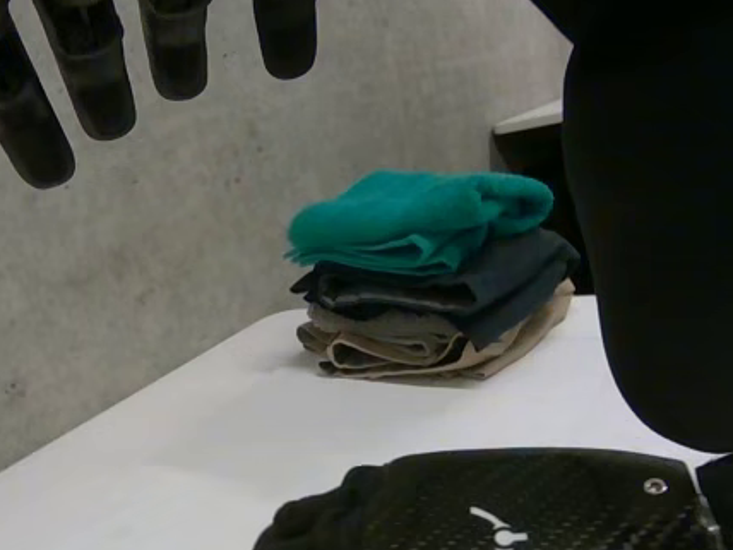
Question: Ranking the point at (x=139, y=168) and the point at (x=305, y=228) by distance from the camera, which comes out farther?
Answer: The point at (x=139, y=168)

Question: What's the camera's distance to the point at (x=516, y=185)?
Answer: Roughly 64.1cm

Question: Taking depth into account, what's the distance between the point at (x=456, y=216) and the point at (x=19, y=244)?
Answer: Roughly 46.7cm

Question: I want the one farther from the camera, the point at (x=141, y=518) or the point at (x=19, y=244).
Answer: The point at (x=19, y=244)

Question: I want to know how far the point at (x=305, y=228) is from the point at (x=516, y=185).
Answer: Roughly 20.3cm

